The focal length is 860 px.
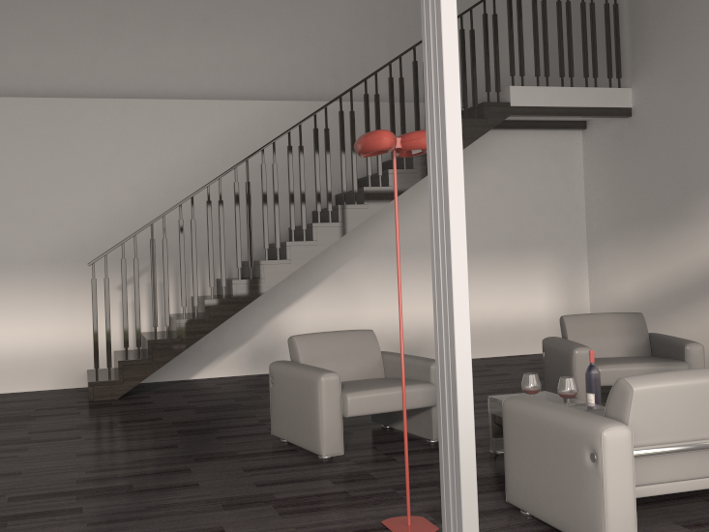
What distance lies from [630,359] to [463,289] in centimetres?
405

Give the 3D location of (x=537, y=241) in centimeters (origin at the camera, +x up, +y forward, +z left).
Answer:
(30, 1040, -219)

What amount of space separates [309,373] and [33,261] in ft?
14.7

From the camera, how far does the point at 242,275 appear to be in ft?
30.3

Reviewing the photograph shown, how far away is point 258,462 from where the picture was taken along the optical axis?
526cm

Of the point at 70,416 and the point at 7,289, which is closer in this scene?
the point at 70,416

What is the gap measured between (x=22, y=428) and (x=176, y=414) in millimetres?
1197

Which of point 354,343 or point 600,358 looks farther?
point 600,358

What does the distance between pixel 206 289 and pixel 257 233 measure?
0.83m

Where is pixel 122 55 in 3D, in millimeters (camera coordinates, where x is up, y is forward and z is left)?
(2463, 9855, 2718)

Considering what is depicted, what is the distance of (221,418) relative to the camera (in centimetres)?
679

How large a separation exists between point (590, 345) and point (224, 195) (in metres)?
4.29

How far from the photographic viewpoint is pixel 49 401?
7.89 metres

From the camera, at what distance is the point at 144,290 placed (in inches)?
353

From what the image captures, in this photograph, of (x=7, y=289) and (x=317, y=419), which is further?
(x=7, y=289)

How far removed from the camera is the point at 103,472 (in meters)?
5.12

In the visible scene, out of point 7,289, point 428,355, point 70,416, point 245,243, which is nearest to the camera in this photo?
point 70,416

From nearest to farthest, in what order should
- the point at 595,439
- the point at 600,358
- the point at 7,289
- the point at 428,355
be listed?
1. the point at 595,439
2. the point at 600,358
3. the point at 7,289
4. the point at 428,355

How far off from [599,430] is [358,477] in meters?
1.79

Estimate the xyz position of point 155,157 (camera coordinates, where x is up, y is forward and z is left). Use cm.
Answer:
(116, 899, 212)

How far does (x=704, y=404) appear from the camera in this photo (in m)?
3.60

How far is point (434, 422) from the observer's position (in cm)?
559

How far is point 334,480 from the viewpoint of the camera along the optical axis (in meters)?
4.80
